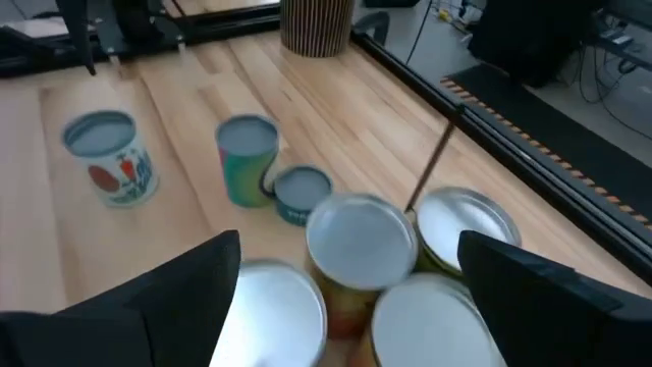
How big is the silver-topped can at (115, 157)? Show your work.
Real size ≈ 10.3 cm
Opposite edges: (86, 114), (145, 200)
Apparent size = √((145 − 86)² + (200 − 114)²) = 104 px
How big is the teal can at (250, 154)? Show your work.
Real size ≈ 10.3 cm
Opposite edges: (242, 114), (261, 206)
Apparent size = √((261 − 242)² + (206 − 114)²) = 94 px
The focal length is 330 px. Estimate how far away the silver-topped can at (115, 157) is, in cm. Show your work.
Distance = focal length × real size ÷ apparent size = 330 × 10.3 ÷ 104 = 32.7 cm
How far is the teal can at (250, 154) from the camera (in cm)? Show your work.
Distance = focal length × real size ÷ apparent size = 330 × 10.3 ÷ 94 = 36.2 cm
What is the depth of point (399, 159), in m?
0.46
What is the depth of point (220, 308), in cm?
8.9
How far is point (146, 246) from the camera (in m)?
0.34
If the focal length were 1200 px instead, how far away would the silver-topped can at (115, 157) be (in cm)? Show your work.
Distance = focal length × real size ÷ apparent size = 1200 × 10.3 ÷ 104 = 118.8 cm
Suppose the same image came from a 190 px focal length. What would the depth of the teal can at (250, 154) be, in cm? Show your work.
Distance = focal length × real size ÷ apparent size = 190 × 10.3 ÷ 94 = 20.8 cm
